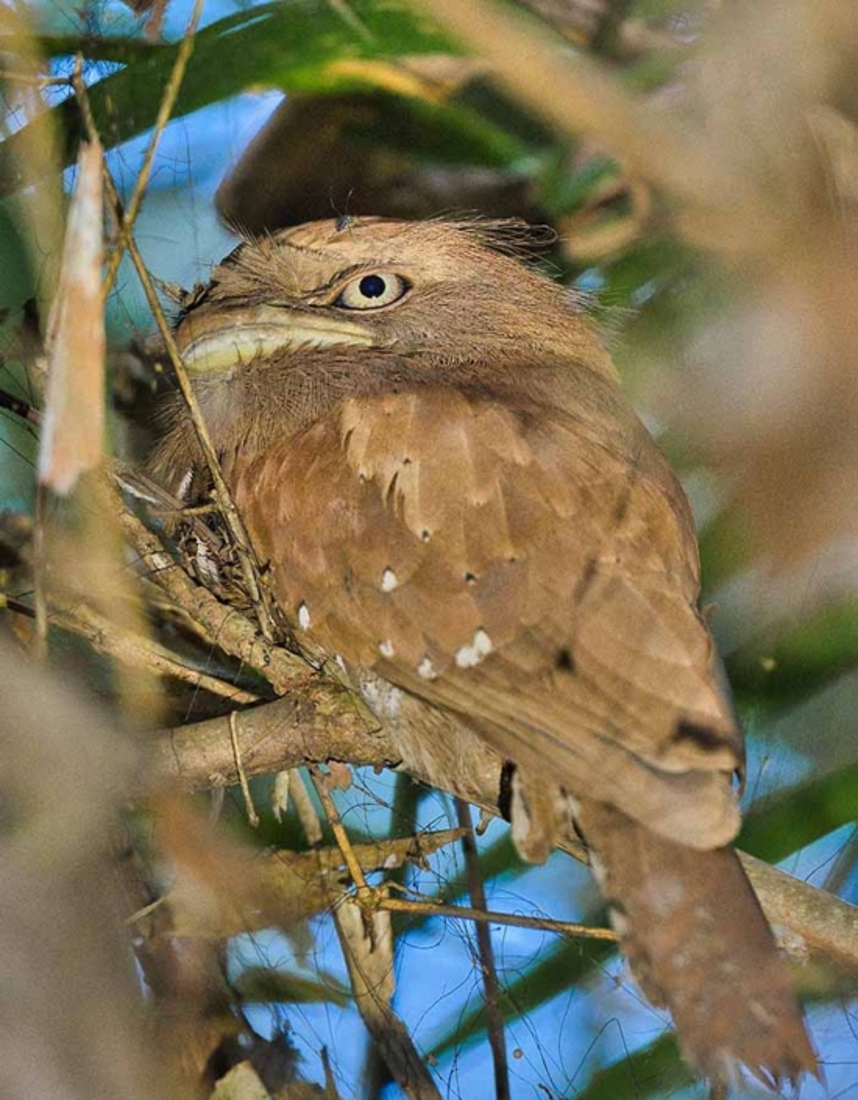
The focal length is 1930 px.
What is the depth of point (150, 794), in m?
0.42
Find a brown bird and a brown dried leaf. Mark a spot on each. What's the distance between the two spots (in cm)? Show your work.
Brown bird: pixel (498, 568), depth ≈ 40.8 cm
Brown dried leaf: pixel (77, 344), depth ≈ 35.8 cm
Difference in the image plane ≈ 9.1 cm
Depth difference = 40.8 - 35.8 = 5.0 cm
Distance = √(difference in the image plane² + depth difference²) = √(9.1² + 5.0²) = 10.4 cm
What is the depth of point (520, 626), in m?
0.40
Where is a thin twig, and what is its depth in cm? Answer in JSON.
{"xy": [192, 401], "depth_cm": 42.2}
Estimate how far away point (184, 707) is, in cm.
45.6
